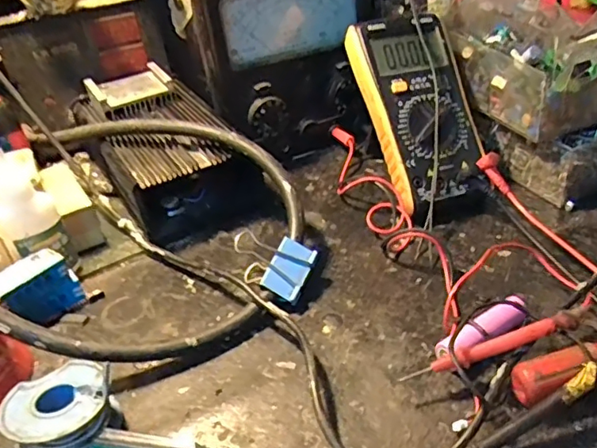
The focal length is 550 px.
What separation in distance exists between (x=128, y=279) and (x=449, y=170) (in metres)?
0.263

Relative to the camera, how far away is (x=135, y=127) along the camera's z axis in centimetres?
46.6

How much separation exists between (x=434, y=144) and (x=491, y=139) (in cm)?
8.5

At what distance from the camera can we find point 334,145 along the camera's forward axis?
1.839ft

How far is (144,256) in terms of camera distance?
44.6 cm

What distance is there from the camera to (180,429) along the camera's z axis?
304 mm

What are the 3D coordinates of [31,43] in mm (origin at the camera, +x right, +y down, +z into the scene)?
(-239, -163, 539)

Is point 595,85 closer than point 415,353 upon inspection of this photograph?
No

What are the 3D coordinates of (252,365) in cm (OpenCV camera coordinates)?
(-2.7, 8.7, 34.0)

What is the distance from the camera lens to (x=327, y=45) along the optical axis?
526mm

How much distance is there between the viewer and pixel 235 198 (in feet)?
1.605

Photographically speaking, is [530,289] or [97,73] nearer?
[530,289]

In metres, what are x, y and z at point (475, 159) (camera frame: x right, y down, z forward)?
(0.146, -0.053, 0.441)

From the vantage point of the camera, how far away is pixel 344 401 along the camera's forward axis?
0.310m

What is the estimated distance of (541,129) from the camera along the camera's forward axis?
413 mm

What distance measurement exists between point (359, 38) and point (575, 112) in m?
0.186

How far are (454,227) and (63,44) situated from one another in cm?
40.1

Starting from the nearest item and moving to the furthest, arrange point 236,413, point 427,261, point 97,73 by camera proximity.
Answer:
point 236,413, point 427,261, point 97,73

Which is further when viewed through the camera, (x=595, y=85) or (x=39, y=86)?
(x=39, y=86)

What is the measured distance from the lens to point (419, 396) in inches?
11.92

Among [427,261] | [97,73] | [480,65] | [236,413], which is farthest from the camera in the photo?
[97,73]

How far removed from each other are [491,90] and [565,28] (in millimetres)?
119

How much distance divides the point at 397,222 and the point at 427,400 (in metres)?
0.176
